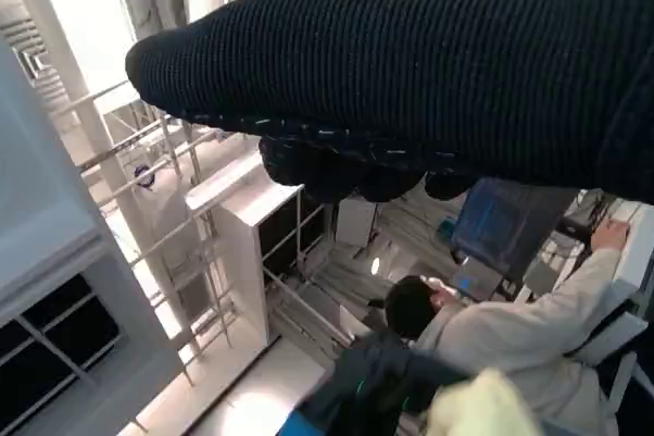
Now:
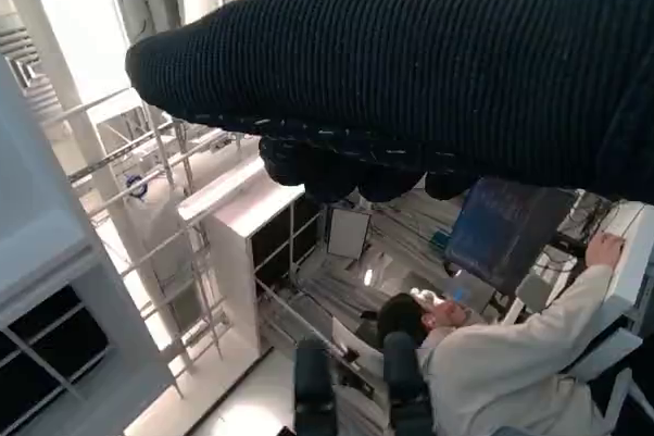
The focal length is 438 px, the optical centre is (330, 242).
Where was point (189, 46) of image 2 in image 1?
on the gripper
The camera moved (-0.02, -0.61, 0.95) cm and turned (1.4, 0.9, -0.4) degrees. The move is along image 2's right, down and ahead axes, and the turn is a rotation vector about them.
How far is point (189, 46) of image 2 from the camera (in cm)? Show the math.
Same point in image 1: it moves with the camera, so can't triangulate
Depth by eye ≈ 7.9 cm
